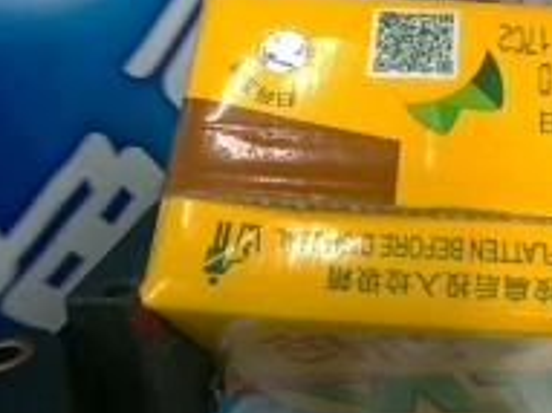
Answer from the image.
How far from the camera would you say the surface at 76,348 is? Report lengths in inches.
Roughly 3.0 in.
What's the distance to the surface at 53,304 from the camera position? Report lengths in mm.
Roughly 104 mm.
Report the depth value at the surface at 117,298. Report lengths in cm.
Roughly 7.3 cm.
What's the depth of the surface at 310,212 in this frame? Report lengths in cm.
Roughly 7.1 cm.
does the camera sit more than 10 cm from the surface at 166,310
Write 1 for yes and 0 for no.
0
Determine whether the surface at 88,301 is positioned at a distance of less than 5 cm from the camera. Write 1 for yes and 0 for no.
0
